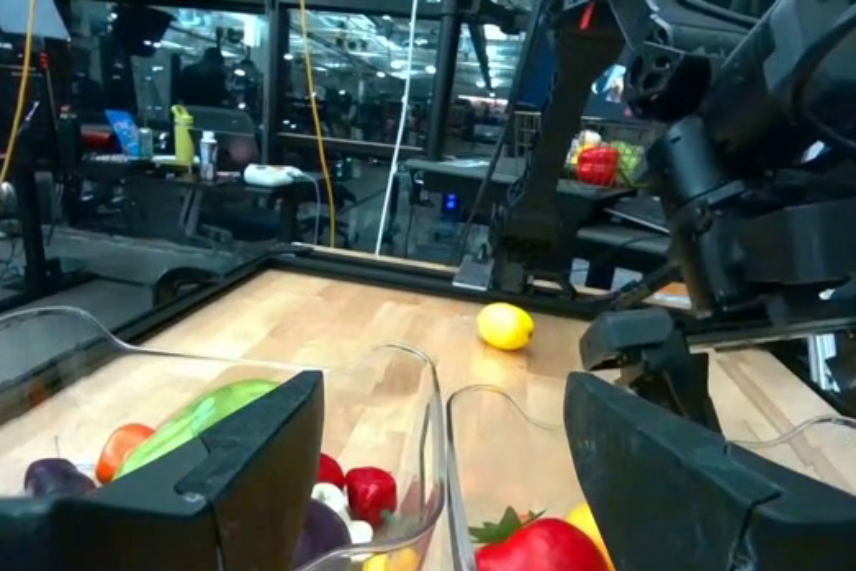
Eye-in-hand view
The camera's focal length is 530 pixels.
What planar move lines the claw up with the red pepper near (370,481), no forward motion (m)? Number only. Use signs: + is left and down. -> +0.030, +0.158
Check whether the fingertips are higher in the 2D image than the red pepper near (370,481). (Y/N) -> Y
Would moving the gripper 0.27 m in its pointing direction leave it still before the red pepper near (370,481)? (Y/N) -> N
